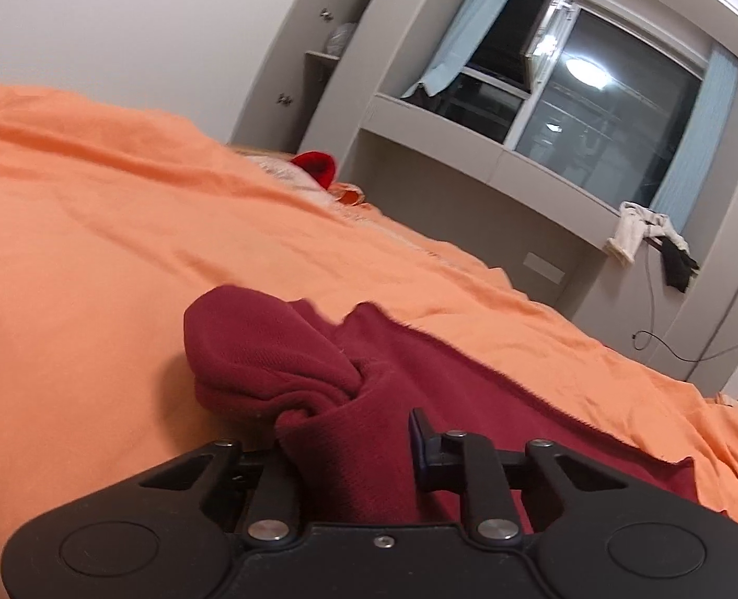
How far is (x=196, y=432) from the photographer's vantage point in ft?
0.48

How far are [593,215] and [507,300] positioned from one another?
1.38m

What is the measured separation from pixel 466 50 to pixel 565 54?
83.7 centimetres

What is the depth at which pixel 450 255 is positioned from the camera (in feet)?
4.04

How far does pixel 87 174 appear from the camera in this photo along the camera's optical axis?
0.34 meters

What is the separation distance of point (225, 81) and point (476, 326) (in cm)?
183.2

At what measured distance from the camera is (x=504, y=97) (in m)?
2.28

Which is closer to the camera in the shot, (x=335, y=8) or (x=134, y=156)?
(x=134, y=156)

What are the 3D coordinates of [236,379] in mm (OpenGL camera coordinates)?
(-43, -25, -120)

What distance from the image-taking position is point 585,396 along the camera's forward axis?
16.41 inches

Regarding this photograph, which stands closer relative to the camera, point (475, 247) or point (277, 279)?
point (277, 279)

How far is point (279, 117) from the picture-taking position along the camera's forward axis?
82.87 inches

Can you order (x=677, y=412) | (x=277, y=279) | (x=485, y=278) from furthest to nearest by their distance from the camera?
(x=485, y=278), (x=677, y=412), (x=277, y=279)

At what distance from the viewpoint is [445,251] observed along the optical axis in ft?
4.07

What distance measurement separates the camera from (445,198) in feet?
7.59

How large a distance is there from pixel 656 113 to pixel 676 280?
4.884ft

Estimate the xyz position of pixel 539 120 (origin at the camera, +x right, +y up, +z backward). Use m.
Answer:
(1.142, 1.251, -2.296)

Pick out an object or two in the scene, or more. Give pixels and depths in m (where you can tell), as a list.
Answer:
- orange bedspread (92, 276): 0.187 m
- trailing cable (696, 360)
- red cloth (338, 465)
